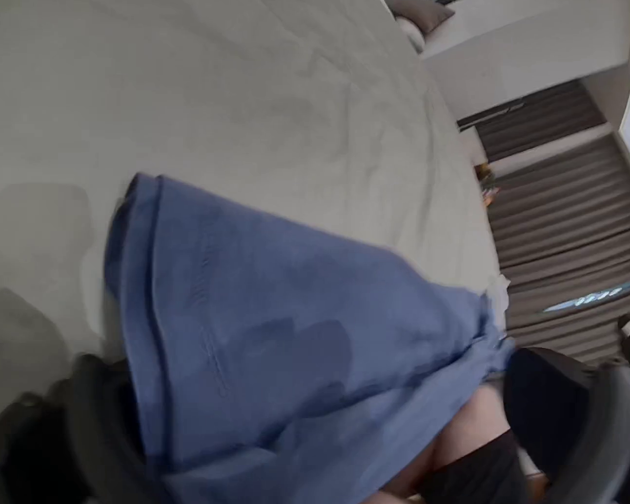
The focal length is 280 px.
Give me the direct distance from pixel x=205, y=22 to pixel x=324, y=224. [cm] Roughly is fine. 14 cm
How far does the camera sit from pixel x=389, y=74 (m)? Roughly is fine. 0.37 m
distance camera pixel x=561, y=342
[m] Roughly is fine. 2.09 m
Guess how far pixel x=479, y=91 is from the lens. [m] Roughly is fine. 1.74 m
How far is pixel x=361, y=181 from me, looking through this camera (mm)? 220 mm
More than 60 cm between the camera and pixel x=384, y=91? no
